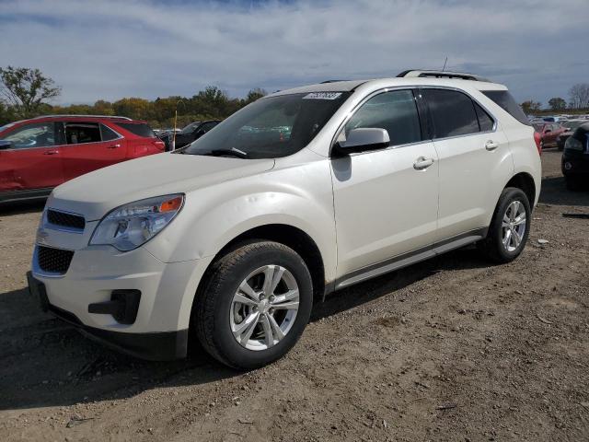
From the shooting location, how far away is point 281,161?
3170mm

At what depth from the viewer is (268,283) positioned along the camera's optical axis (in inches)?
117

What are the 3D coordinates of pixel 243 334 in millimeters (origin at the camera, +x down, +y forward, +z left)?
(669, 2928, 301)

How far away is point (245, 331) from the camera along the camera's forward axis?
2.93m

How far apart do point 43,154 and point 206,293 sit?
693 centimetres

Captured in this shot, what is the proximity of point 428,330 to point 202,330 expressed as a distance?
1694mm

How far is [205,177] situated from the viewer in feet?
9.61

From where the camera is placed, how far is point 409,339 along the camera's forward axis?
135 inches

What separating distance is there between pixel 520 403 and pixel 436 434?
56 cm

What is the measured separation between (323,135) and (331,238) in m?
0.69

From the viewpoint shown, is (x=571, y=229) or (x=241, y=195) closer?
(x=241, y=195)

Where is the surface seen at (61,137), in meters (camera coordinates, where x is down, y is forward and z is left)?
(-1.45, 8.66, 4.06)

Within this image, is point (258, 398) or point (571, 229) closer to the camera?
point (258, 398)

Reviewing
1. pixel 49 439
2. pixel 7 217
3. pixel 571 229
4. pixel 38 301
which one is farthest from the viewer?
pixel 7 217

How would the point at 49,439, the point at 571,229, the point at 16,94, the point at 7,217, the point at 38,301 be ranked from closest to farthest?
1. the point at 49,439
2. the point at 38,301
3. the point at 571,229
4. the point at 7,217
5. the point at 16,94

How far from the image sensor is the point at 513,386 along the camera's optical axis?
111 inches

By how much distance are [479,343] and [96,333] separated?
242cm

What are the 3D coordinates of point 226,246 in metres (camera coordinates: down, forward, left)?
(0.15, 2.88, 0.39)

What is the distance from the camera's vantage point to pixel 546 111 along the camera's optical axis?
2977 inches

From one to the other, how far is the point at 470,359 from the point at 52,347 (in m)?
2.77

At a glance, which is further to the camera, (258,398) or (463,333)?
(463,333)

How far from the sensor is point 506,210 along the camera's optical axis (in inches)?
186

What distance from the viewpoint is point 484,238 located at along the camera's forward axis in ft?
15.5
